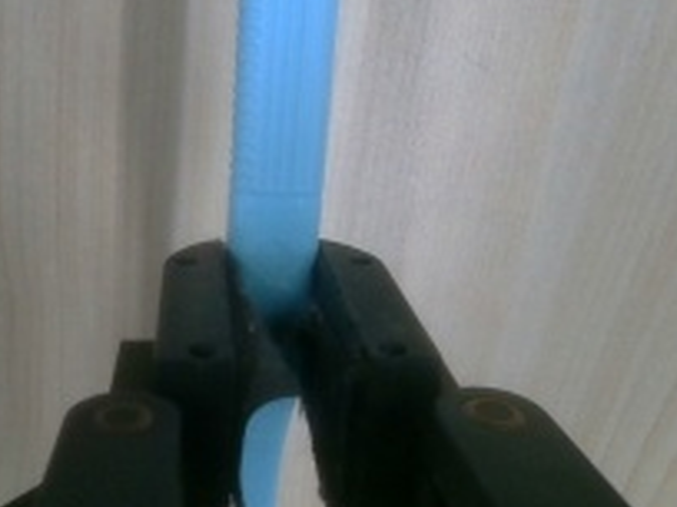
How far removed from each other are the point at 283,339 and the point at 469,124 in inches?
3.56

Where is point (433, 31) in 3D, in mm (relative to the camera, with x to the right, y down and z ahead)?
(19, -46, 154)

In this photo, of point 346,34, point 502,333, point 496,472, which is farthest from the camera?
point 502,333

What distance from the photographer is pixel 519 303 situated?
185mm

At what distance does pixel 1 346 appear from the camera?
0.162m

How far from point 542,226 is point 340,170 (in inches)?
1.97

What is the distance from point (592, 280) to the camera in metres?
0.186

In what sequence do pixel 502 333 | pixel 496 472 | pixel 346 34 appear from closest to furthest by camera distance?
1. pixel 496 472
2. pixel 346 34
3. pixel 502 333

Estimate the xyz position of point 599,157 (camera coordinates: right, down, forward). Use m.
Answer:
(0.056, -0.021, 0.173)

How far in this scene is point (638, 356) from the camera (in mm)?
198

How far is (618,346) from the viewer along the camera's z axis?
0.641ft

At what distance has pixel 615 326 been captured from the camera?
19.3cm

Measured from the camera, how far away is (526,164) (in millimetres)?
171

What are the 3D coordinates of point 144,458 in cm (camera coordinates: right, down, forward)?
(-1.7, 1.8, 6.1)

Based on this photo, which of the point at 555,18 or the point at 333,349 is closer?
the point at 333,349

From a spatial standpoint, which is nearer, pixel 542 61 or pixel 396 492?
pixel 396 492

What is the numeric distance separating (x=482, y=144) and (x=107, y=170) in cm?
8.2

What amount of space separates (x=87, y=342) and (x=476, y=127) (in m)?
0.102

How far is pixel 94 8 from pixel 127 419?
10.1cm

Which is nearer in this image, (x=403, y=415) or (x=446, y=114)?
(x=403, y=415)

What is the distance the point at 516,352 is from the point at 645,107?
6.4cm

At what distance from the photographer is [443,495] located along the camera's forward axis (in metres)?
0.069

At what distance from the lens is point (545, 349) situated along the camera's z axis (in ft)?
0.629
